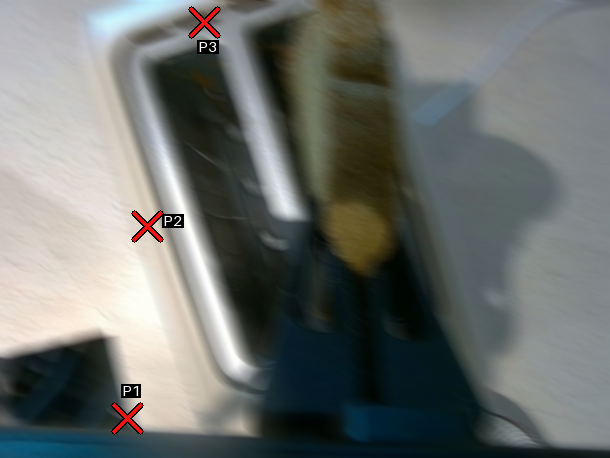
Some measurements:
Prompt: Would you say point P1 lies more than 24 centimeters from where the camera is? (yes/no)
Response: yes

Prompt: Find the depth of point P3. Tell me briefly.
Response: Depth: 16.1 centimeters.

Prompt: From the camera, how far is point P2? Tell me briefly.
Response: Somewhere near 15.9 centimeters.

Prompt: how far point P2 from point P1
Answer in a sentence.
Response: It comes to 23.7 centimeters.

